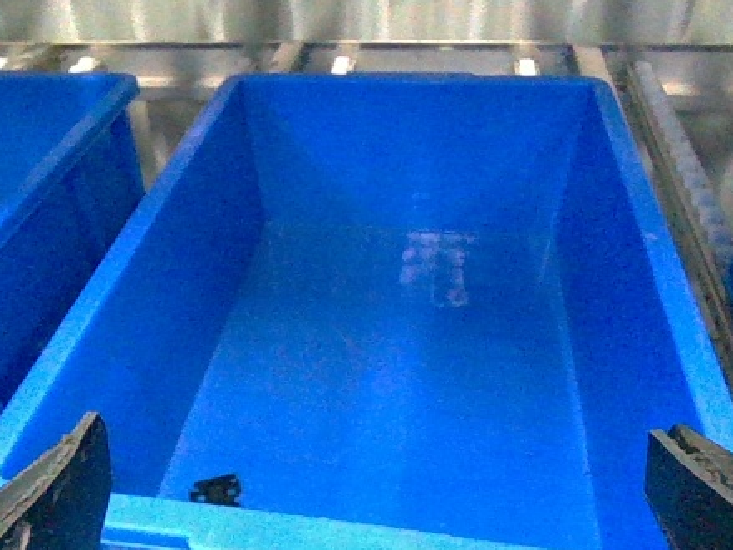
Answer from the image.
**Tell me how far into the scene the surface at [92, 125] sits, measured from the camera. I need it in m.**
0.559 metres.

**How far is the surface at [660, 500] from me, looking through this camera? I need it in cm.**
10.1 centimetres.

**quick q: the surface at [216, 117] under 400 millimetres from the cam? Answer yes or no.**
No.

